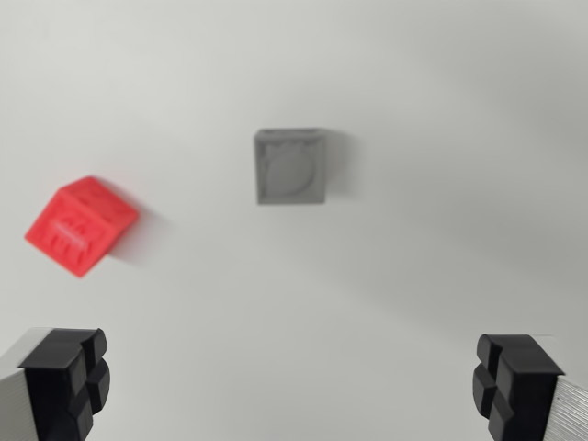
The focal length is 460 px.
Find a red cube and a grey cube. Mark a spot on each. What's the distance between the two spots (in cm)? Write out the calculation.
Red cube: at (84, 220), depth ≈ 37.0 cm
Grey cube: at (288, 153), depth ≈ 35.4 cm
Gap across the image ≈ 16.9 cm
Depth gap = 37.0 - 35.4 = 1.6 cm
Straight-line distance = √(gap across the image² + depth gap²) = √(16.9² + 1.6²) = 17.0 cm
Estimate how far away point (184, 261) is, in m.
0.433
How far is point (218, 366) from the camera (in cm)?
46.3
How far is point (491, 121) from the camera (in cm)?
39.8
